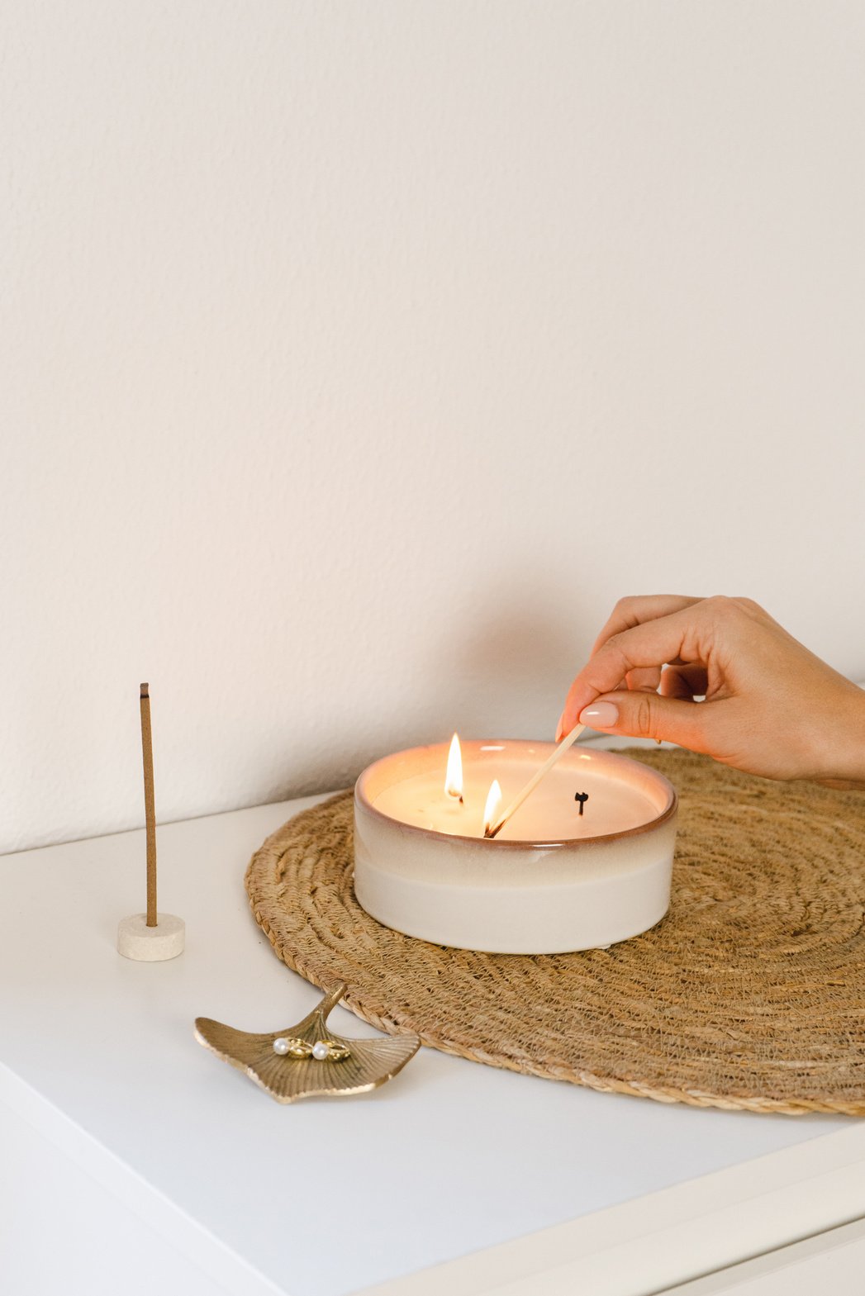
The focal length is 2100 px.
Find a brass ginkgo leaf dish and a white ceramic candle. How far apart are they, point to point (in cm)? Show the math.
Brass ginkgo leaf dish: pixel (309, 1055), depth ≈ 95.1 cm
White ceramic candle: pixel (528, 856), depth ≈ 103.3 cm
Gap in the image plane ≈ 13.2 cm
Depth gap = 103.3 - 95.1 = 8.2 cm
Straight-line distance = √(gap in the image plane² + depth gap²) = √(13.2² + 8.2²) = 15.5 cm
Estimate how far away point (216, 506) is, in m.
1.226
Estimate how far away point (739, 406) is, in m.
1.482
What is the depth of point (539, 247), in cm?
133.6
